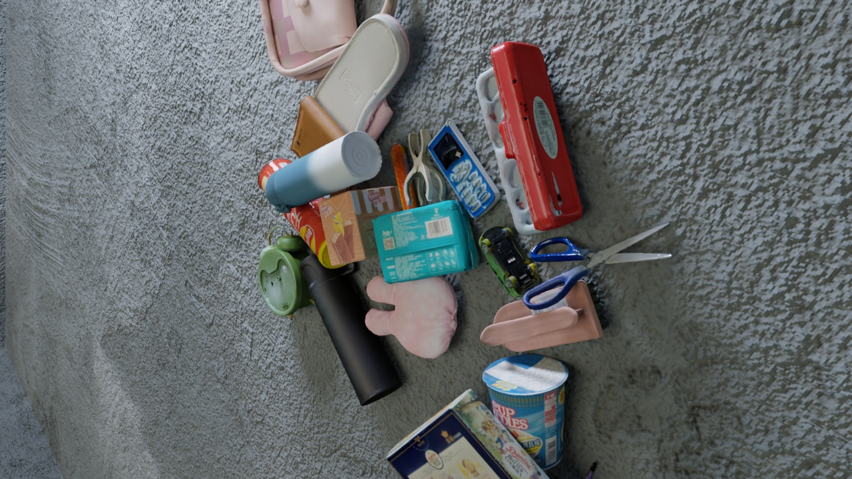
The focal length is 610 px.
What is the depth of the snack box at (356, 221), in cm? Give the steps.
Opposite edges: (322, 226), (401, 209)
Actual span parallel to the image plane ≈ 11.4 cm
Span in pixels = √((401 − 322)² + (226 − 209)²) = 81 px
Depth = focal length × actual span / span in pixels = 610 × 11.4 / 81 = 85.9 cm
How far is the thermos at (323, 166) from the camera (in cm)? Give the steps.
Opposite edges: (269, 201), (378, 146)
Actual span parallel to the image plane ≈ 16.9 cm
Span in pixels = √((378 − 269)² + (201 − 146)²) = 122 px
Depth = focal length × actual span / span in pixels = 610 × 16.9 / 122 = 84.5 cm
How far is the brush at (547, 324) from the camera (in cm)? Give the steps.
Opposite edges: (480, 340), (594, 304)
Actual span parallel to the image plane ≈ 13.6 cm
Span in pixels = √((594 − 480)² + (340 − 304)²) = 120 px
Depth = focal length × actual span / span in pixels = 610 × 13.6 / 120 = 69.1 cm
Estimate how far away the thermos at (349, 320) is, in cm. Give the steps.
Opposite edges: (312, 254), (374, 401)
Actual span parallel to the image plane ≈ 24.7 cm
Span in pixels = √((374 − 312)² + (401 − 254)²) = 160 px
Depth = focal length × actual span / span in pixels = 610 × 24.7 / 160 = 94.2 cm
